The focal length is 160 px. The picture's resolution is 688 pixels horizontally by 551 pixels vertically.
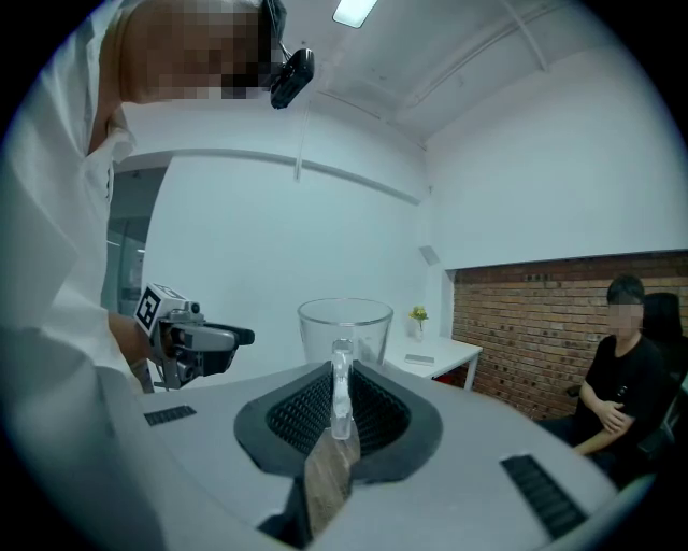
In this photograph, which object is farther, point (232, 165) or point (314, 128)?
point (314, 128)

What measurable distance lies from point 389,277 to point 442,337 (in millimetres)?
771

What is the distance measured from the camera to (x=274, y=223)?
3.268ft

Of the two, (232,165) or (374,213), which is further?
(374,213)

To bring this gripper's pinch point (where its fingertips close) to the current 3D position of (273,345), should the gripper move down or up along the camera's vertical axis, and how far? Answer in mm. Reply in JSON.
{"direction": "down", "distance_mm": 404}

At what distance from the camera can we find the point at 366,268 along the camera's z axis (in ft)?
4.087

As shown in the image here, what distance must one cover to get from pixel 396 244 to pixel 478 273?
0.800m

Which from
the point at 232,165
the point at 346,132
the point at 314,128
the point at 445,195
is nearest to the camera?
the point at 232,165

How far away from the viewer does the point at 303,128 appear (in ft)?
3.351

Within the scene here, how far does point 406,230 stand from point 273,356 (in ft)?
4.900

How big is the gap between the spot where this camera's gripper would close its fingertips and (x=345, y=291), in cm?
106.7

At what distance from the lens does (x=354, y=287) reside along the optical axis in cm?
119.9

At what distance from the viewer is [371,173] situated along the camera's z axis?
4.094ft

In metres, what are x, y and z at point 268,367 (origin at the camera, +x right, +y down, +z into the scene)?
(-0.502, 0.609, 0.938)

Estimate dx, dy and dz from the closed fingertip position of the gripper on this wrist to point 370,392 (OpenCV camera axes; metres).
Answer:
(0.023, 0.019, -0.019)

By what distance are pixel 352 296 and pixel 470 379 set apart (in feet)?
3.890

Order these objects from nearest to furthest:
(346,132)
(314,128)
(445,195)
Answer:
(314,128) → (346,132) → (445,195)

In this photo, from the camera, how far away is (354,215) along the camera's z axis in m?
1.226

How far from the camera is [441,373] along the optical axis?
2.465 feet

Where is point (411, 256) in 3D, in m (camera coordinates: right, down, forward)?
(0.621, -0.175, 1.432)

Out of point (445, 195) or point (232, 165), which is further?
point (445, 195)

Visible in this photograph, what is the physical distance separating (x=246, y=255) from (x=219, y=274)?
208 mm

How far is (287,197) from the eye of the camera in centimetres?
103.2

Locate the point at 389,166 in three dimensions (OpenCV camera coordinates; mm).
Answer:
(428, -1025, 1326)

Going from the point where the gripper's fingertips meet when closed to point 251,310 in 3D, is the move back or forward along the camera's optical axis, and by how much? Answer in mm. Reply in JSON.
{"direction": "forward", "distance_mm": 816}

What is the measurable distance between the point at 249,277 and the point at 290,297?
0.950 feet

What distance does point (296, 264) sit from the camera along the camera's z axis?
3.424 ft
